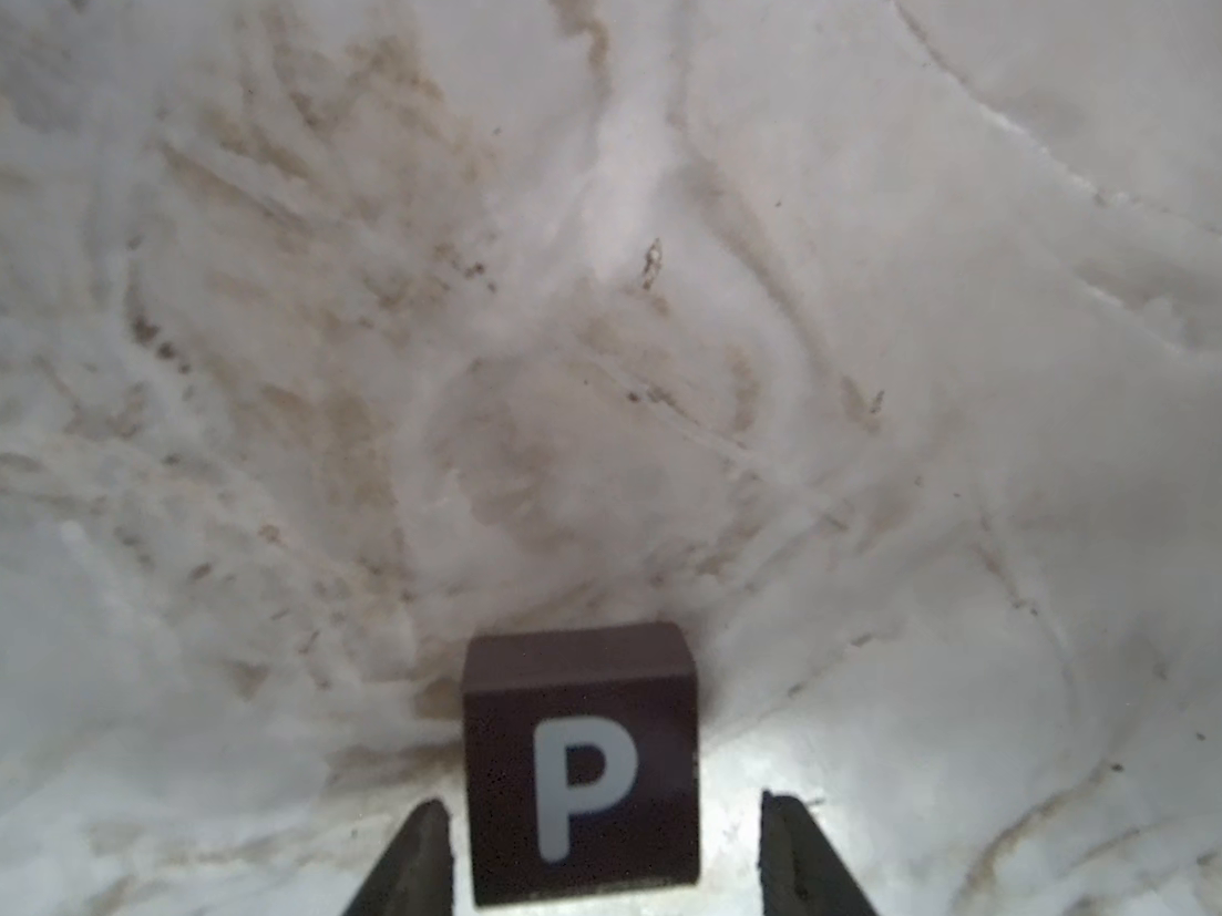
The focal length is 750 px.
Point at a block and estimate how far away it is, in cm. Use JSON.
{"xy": [581, 704], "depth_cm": 9.3}
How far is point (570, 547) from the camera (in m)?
0.106
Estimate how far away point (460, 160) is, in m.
0.098
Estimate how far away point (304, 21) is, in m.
0.094
